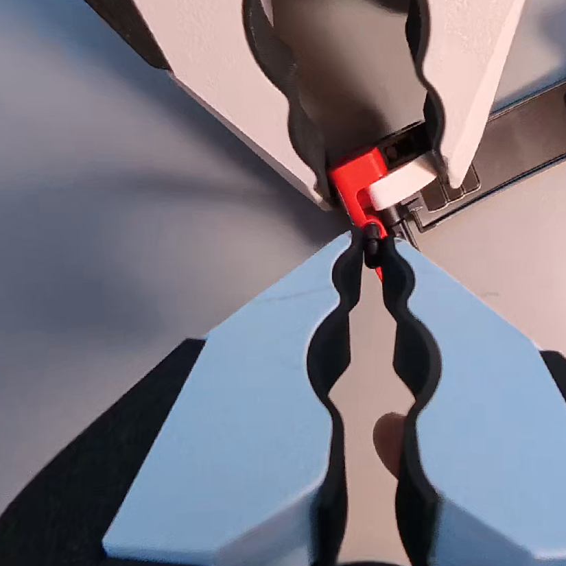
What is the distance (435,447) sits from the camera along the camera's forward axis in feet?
0.240

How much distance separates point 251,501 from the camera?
0.070 metres

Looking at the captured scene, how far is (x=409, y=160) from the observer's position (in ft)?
0.496

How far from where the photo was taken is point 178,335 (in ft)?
0.623

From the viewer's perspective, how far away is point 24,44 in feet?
0.559

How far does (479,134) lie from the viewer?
138mm

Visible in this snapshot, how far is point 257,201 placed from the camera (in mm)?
177

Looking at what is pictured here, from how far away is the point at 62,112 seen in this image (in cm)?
17.4

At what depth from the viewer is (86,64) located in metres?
0.171
